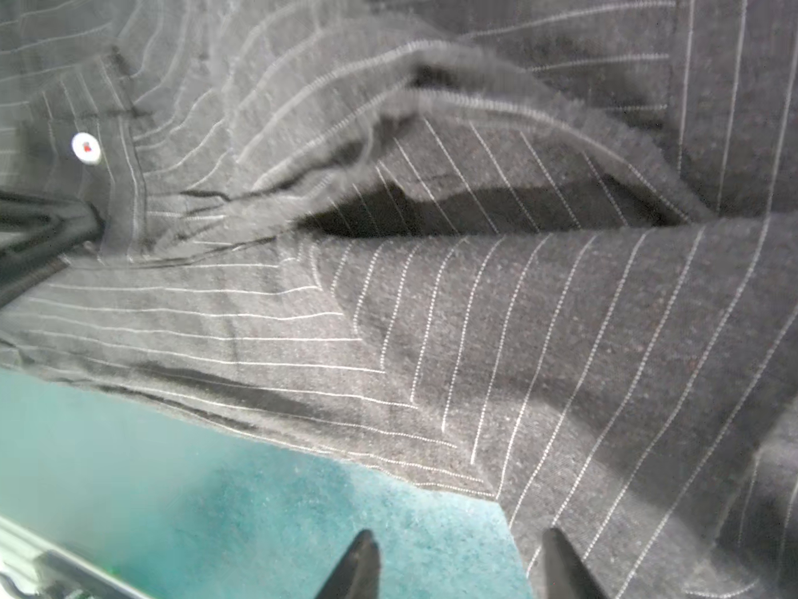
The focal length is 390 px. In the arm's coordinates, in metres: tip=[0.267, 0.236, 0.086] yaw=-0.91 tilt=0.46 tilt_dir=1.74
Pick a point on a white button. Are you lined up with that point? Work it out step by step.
White button: at (84, 144)
Where the gripper would land: (481, 480)
Gap right in the picture ≈ -0.239 m
Gap up in the picture ≈ 0.115 m
Picture right, in the arm's axes = (cos(yaw), sin(yaw)) = (cos(-0.91), sin(-0.91)) = (0.614, -0.790)
Picture up, in the arm's axes = (-sin(yaw), cos(yaw)) = (0.790, 0.614)
Move = gap right * picture right + gap up * picture up = -0.239 * (0.614, -0.790) + 0.115 * (0.790, 0.614) = (-0.056, 0.259) m
New position = tip + move = (0.267, 0.236) + (-0.056, 0.259) = (0.211, 0.495) m
Length of the move = sqrt((-0.056)^2 + 0.259^2) = 0.265 m
Lined up (within 0.02 m)? 0.265 >= 0.02, so no
